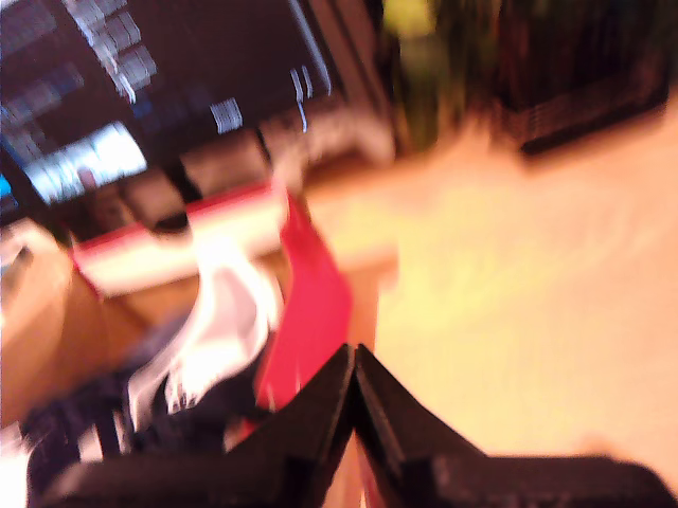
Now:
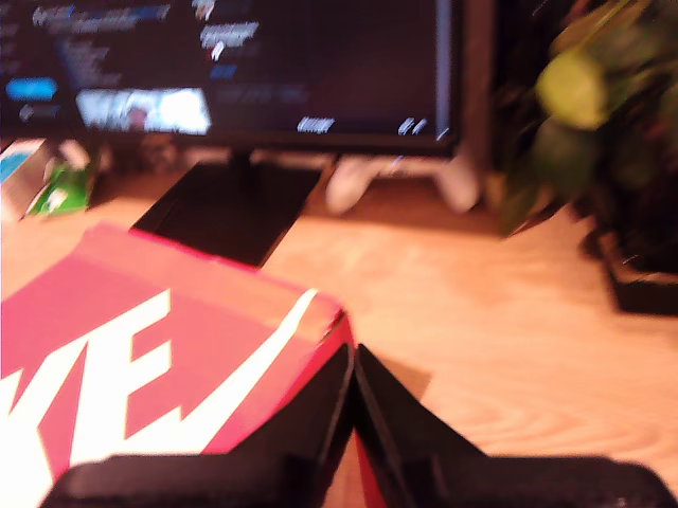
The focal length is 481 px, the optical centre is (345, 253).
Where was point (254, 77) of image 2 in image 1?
[167, 102]
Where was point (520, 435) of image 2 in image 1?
[475, 288]
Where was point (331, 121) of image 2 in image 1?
[238, 113]
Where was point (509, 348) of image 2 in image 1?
[451, 237]
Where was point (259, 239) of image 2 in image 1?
hidden
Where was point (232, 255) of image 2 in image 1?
hidden
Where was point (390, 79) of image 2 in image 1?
[271, 58]
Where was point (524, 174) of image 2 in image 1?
[419, 105]
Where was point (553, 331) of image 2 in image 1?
[483, 211]
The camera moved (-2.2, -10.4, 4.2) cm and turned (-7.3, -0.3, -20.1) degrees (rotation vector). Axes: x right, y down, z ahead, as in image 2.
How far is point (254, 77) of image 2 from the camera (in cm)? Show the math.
Same point in image 1: (167, 102)
Lens distortion: small
With the camera's turn undone = (167, 102) rotated by (7.3, 0.3, 20.1) degrees = (237, -23)
Parallax in y = -23 - 77 = -100 px
Pixels from centre = -23 - 253 = -276 px
Depth = (focal length · move down - pixels from centre · move ahead) / parallax = (481 · (-10.4) - (-276) · 4.2) / (-100) = (-5002.4 - (-1159.2)) / (-100) = -3843.2 / (-100) = 38.4 cm
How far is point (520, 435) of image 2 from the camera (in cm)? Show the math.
Same point in image 1: (475, 288)
Lens distortion: small
With the camera's turn undone = (475, 288) rotated by (7.3, 0.3, 20.1) degrees = (467, 271)
Parallax in y = 271 - 435 = -164 px
Pixels from centre = 271 - 253 = 18 px
Depth = (focal length · move down - pixels from centre · move ahead) / parallax = (481 · (-10.4) - 18 · 4.2) / (-164) = (-5002.4 - 75.6) / (-164) = -5078 / (-164) = 31.0 cm
